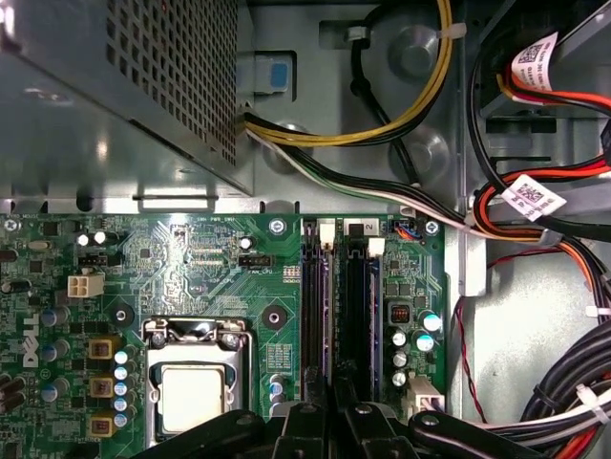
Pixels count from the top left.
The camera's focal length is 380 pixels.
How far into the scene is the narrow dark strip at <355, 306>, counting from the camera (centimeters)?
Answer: Depth: 16.1 centimeters.
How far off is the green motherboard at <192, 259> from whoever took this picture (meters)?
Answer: That's 0.182 meters.
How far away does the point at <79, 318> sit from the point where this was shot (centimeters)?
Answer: 18.3 centimeters from the camera.
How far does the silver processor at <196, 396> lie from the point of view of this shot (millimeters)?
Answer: Roughly 175 millimeters.
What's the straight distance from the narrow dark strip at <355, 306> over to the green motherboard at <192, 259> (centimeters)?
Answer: roughly 8.1 centimeters
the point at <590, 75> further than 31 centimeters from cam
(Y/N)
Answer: N
